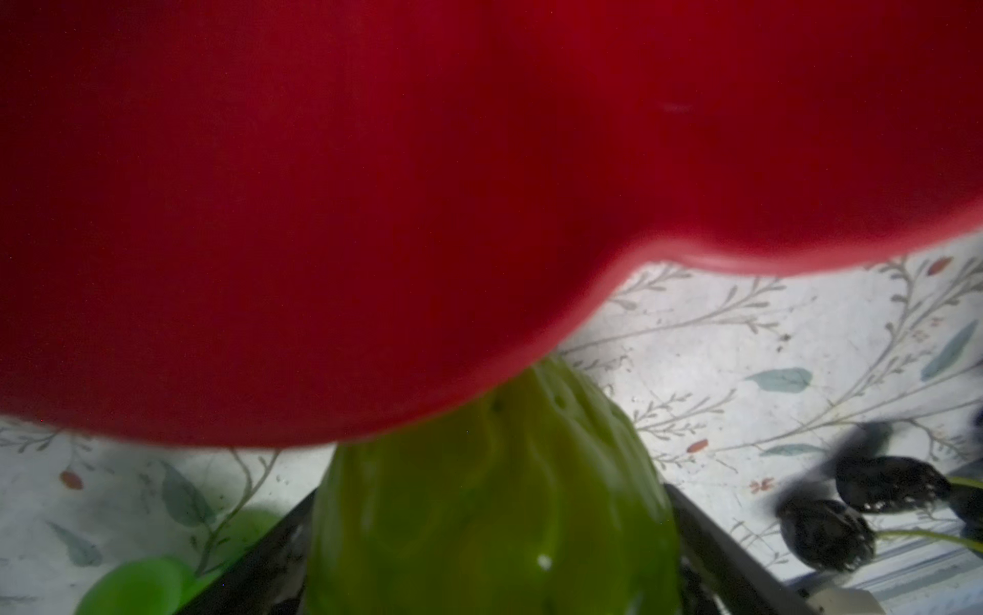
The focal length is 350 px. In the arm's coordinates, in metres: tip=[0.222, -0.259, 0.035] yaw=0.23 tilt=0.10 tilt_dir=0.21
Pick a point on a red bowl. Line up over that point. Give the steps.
Red bowl: at (329, 203)
Going straight down, the gripper lands at: (480, 436)
Error right in the picture ≈ -0.024 m
Error up in the picture ≈ 0.078 m
Picture right, in the arm's axes = (cos(yaw), sin(yaw)) = (cos(0.23), sin(0.23)) = (0.974, 0.228)
Picture up, in the arm's axes = (-sin(yaw), cos(yaw)) = (-0.228, 0.974)
Move = error right × picture right + error up × picture up = -0.024 × (0.974, 0.228) + 0.078 × (-0.228, 0.974) = (-0.041, 0.070) m
Target = tip + move = (0.222, -0.259) + (-0.041, 0.070) = (0.181, -0.189) m
Length of the move = √((-0.041)² + 0.070²) = 0.081 m
Lined up already (within 0.02 m)? 0.081 ≥ 0.02, so no
